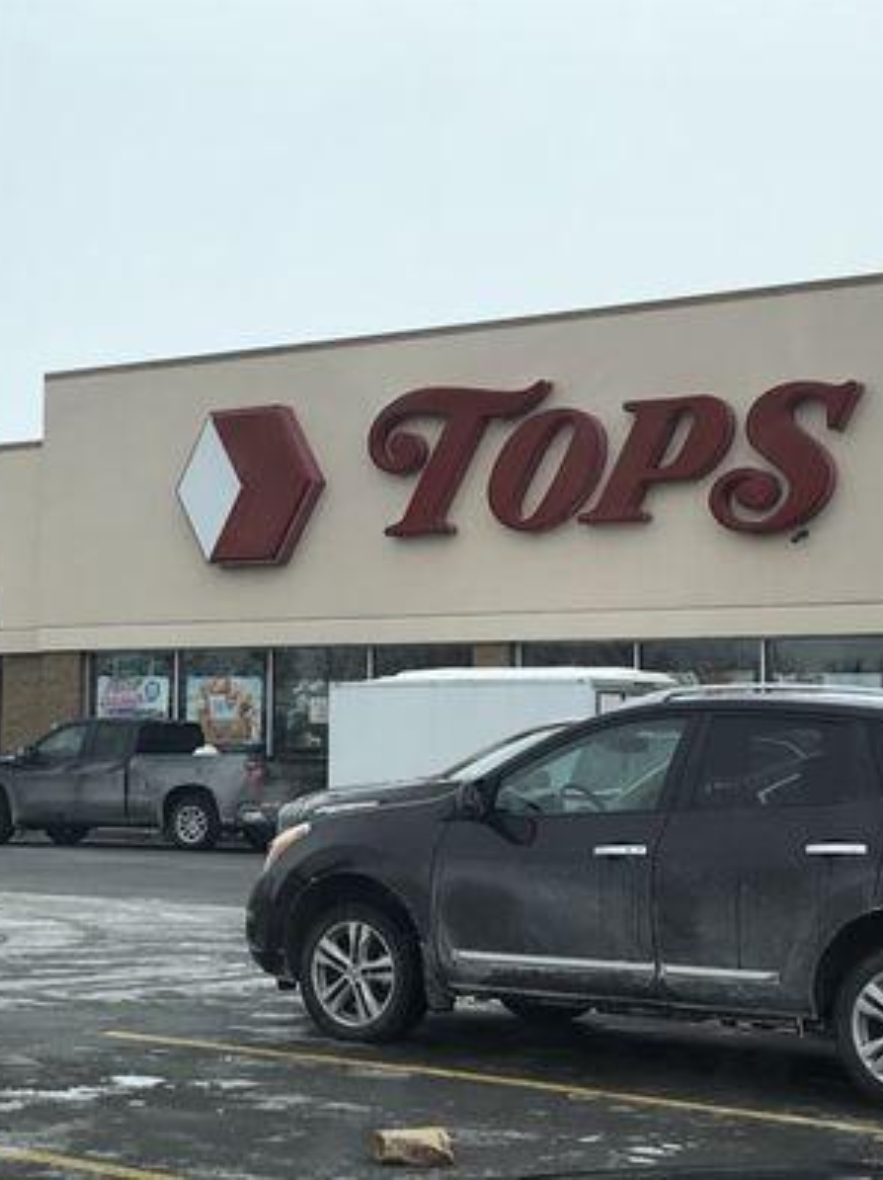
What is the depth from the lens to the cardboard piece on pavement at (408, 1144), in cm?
679.5
